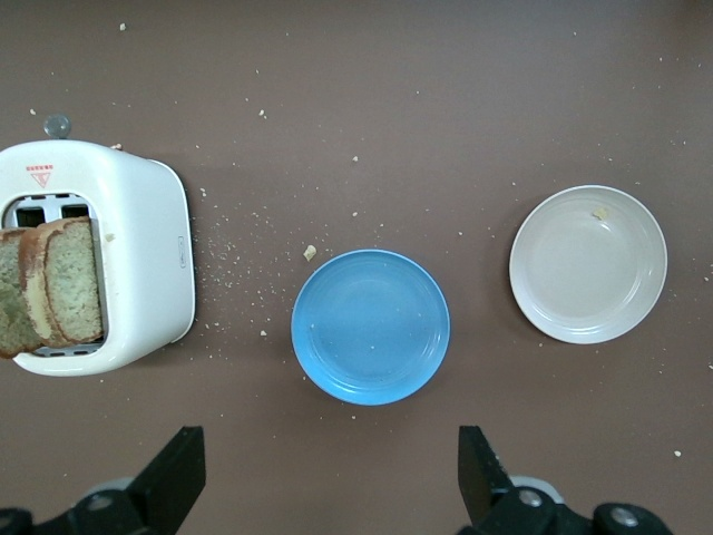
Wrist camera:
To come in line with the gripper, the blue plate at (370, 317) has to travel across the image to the left.
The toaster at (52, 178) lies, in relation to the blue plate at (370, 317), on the left side of it in the image.
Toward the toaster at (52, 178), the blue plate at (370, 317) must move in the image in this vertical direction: up.
